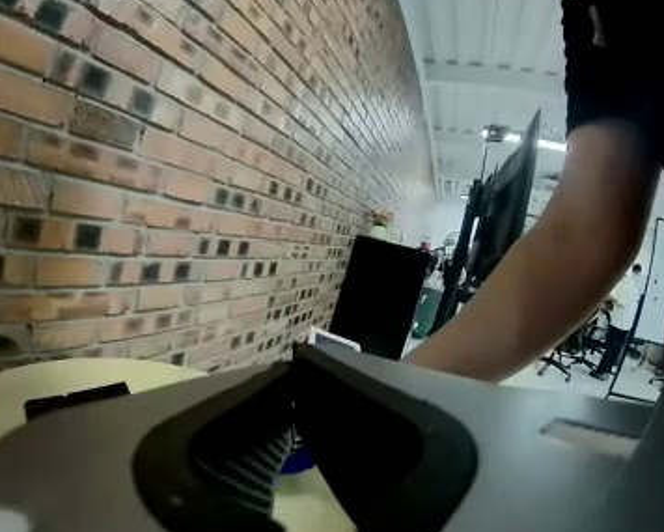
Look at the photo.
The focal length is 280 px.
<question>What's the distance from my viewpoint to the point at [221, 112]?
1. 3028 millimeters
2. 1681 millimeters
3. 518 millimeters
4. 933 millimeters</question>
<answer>3</answer>
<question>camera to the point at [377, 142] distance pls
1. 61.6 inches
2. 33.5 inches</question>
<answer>1</answer>
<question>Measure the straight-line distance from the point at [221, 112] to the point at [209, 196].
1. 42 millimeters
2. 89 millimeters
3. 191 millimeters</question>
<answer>3</answer>
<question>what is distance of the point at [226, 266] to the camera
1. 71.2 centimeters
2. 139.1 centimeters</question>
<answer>1</answer>
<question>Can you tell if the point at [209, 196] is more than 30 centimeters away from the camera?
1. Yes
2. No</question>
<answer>1</answer>
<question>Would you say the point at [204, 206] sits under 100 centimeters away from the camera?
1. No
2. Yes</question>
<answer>2</answer>
